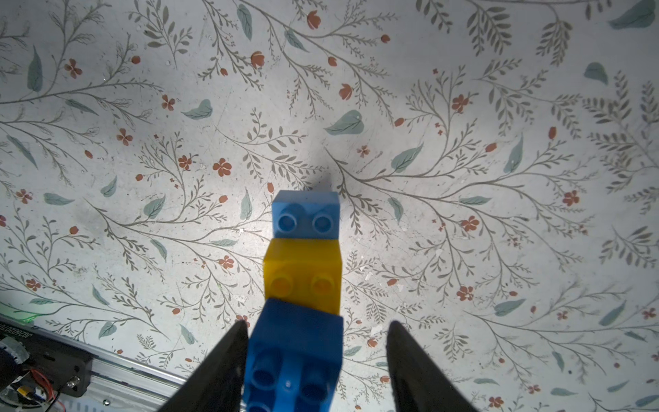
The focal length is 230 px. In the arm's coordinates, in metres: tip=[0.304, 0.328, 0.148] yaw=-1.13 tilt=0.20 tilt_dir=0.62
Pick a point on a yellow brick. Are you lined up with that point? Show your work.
Yellow brick: pixel (300, 262)
Spot straight below the gripper: (321, 333)
Error right in the image ≈ -0.008 m
Error up in the image ≈ 0.029 m
Image right, in the arm's axes = (cos(yaw), sin(yaw)) = (cos(-1.13), sin(-1.13)) = (0.427, -0.904)
Image up, in the arm's axes = (-sin(yaw), cos(yaw)) = (0.904, 0.427)
Move = error right × image right + error up × image up = -0.008 × (0.427, -0.904) + 0.029 × (0.904, 0.427) = (0.023, 0.020) m
New position = tip + move = (0.304, 0.328) + (0.023, 0.020) = (0.327, 0.348) m
Distance to move = √(0.023² + 0.020²) = 0.030 m
Lined up (within 0.02 m)? 0.030 ≥ 0.02, so no
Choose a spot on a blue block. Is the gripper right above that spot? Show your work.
Blue block: pixel (296, 341)
Spot straight below the gripper: (321, 333)
Error right in the image ≈ -0.008 m
Error up in the image ≈ 0.011 m, ignoring height (the point only appears below the landing spot because of the viewpoint)
Image right, in the arm's axes = (cos(yaw), sin(yaw)) = (cos(-1.13), sin(-1.13)) = (0.427, -0.904)
Image up, in the arm's axes = (-sin(yaw), cos(yaw)) = (0.904, 0.427)
Move = error right × image right + error up × image up = -0.008 × (0.427, -0.904) + 0.011 × (0.904, 0.427) = (0.007, 0.012) m
New position = tip + move = (0.304, 0.328) + (0.007, 0.012) = (0.311, 0.340) m
Distance to move = √(0.007² + 0.012²) = 0.014 m
Lined up (within 0.02 m)? 0.014 < 0.02, so yes
